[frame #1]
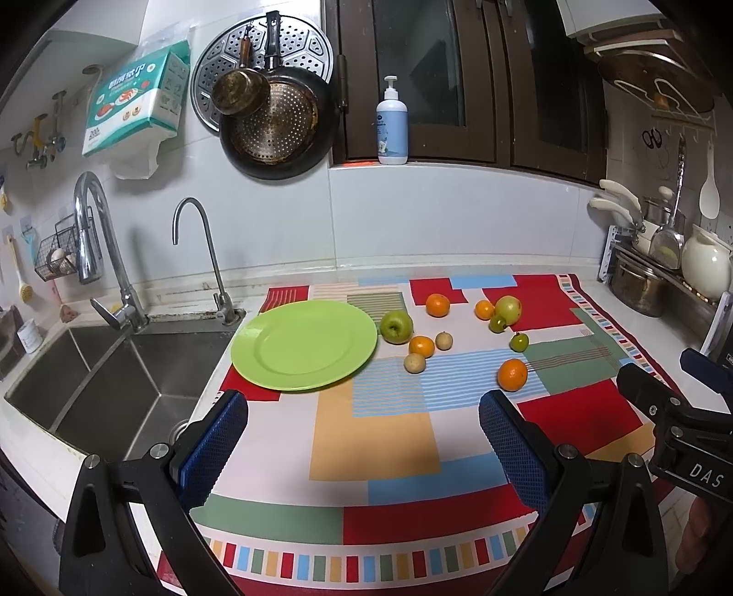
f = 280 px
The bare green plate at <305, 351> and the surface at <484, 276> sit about 41.4 centimeters from each other.
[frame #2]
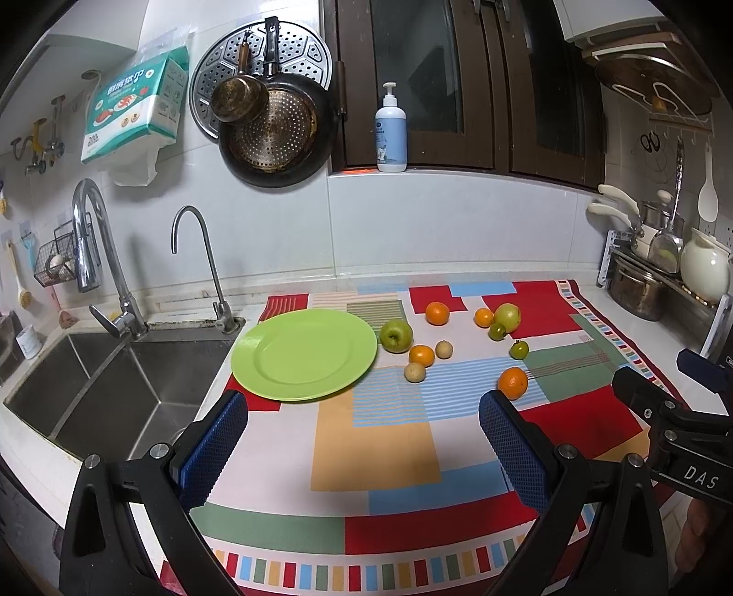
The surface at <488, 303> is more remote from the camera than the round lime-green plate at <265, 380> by 17.4 centimeters.
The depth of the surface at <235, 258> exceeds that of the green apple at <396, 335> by 15.6 centimeters.
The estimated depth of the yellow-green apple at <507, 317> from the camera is 42.1 centimeters.
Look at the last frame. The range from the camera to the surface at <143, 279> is 55.8 centimeters.
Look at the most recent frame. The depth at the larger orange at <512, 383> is 29.9 centimeters.
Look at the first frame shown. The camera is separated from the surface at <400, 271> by 57.5 centimeters.
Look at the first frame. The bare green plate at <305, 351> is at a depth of 40.5 centimeters.
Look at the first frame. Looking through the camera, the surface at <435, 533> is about 17.9 centimeters away.
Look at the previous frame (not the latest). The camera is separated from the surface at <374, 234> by 54.9 centimeters.
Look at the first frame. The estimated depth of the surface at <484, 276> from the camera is 57.5 centimeters.
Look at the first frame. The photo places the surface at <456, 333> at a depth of 43.0 centimeters.
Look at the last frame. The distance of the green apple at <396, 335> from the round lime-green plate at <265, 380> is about 19.1 centimeters.
